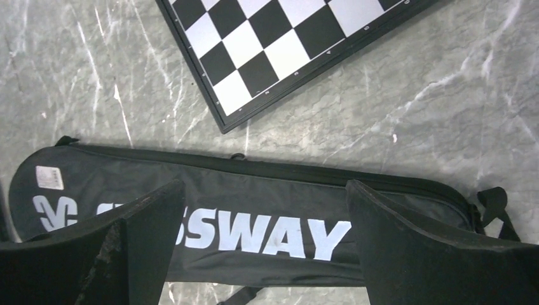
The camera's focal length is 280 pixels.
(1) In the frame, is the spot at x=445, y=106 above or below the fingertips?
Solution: above
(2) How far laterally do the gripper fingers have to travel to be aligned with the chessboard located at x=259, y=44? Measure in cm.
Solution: 1.1 cm left
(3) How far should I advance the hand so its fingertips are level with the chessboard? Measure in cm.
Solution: about 17.9 cm
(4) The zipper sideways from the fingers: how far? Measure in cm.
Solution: 3.7 cm right
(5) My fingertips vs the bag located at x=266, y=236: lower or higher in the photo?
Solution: higher
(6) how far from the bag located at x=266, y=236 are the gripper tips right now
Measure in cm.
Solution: about 16.6 cm
